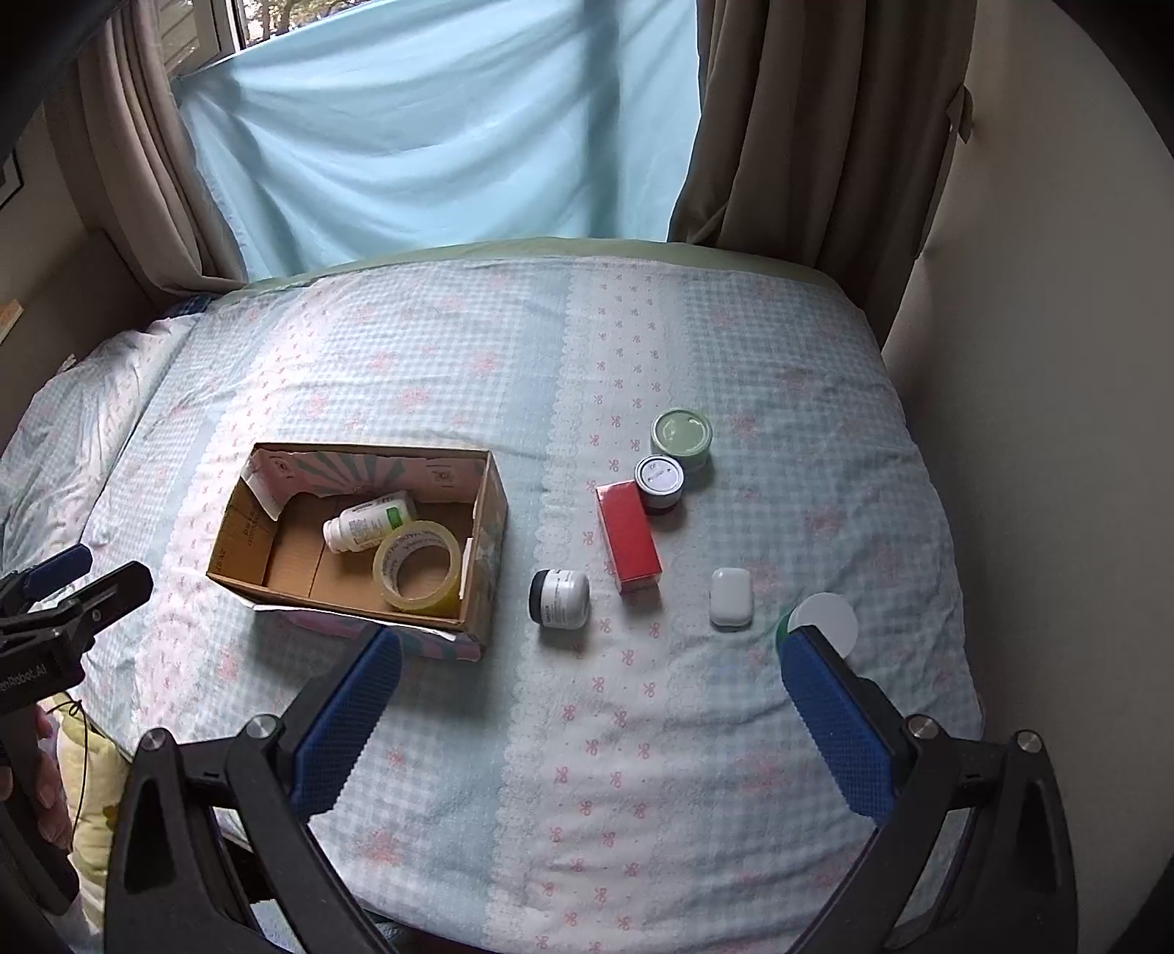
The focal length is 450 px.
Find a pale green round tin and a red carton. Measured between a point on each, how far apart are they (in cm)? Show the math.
Pale green round tin: at (682, 435), depth ~ 48.7 cm
Red carton: at (621, 514), depth ~ 44.5 cm
Offset in the image plane ~ 11.1 cm
Depth offset = 48.7 - 44.5 = 4.2 cm
Total distance = sqrt(offset in the image plane**2 + depth offset**2) = sqrt(11.1**2 + 4.2**2) = 11.9 cm
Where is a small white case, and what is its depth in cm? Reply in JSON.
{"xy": [731, 594], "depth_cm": 42.4}
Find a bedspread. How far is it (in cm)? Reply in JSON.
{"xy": [625, 783], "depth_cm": 34.6}
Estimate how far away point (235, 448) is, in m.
0.56
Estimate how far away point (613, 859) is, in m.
0.31
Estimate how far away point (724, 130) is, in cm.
53.8
